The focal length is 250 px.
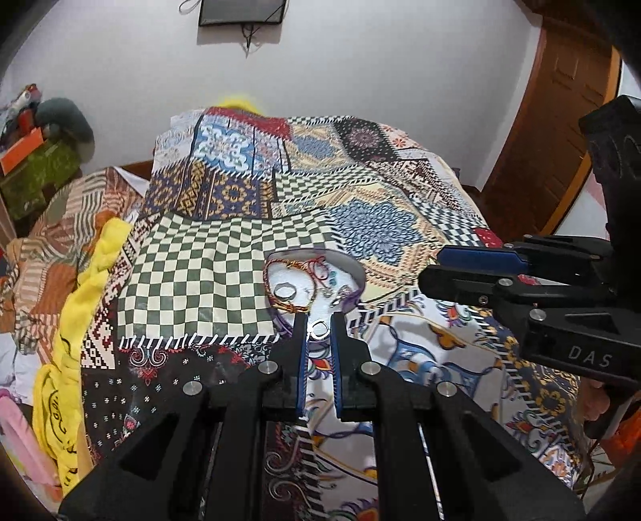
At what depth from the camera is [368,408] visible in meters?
0.066

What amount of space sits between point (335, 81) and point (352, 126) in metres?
0.688

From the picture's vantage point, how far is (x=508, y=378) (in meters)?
0.160

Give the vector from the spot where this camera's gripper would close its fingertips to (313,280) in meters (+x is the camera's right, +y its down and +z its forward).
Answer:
(-0.008, -0.013, 0.117)

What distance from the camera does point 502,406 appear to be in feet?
0.455

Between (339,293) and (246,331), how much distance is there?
97 millimetres

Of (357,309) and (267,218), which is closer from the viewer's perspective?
(357,309)

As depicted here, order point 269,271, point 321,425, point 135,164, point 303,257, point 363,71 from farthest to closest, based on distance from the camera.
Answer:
point 363,71 > point 135,164 > point 303,257 > point 269,271 > point 321,425

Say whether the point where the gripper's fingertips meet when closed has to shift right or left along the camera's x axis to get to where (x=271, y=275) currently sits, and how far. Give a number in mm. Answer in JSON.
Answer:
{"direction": "left", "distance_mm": 48}

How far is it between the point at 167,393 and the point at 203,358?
0.049 m

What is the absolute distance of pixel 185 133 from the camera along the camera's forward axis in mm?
411

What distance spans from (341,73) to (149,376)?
146.1 centimetres

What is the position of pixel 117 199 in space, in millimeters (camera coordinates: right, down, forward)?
(-667, -193, 581)

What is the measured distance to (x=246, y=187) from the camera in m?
0.412

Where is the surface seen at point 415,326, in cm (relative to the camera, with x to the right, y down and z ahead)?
(8.5, 6.2, 20.6)

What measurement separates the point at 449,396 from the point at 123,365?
267 mm

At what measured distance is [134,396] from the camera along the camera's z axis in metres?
0.149

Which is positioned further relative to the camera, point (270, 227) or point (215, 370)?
point (270, 227)

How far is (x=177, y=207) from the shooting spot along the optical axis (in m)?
0.309

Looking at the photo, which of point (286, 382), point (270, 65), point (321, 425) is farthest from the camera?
point (270, 65)

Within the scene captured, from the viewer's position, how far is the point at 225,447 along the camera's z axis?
0.146 ft

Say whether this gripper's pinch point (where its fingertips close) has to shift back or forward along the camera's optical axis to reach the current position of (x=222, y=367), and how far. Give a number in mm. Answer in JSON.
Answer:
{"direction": "forward", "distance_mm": 54}

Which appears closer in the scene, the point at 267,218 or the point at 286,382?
the point at 286,382

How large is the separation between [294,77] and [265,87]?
16.3cm

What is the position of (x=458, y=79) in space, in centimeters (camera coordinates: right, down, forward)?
(92.8, -121.2, 114.6)

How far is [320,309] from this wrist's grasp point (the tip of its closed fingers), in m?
0.092

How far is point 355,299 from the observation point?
230mm
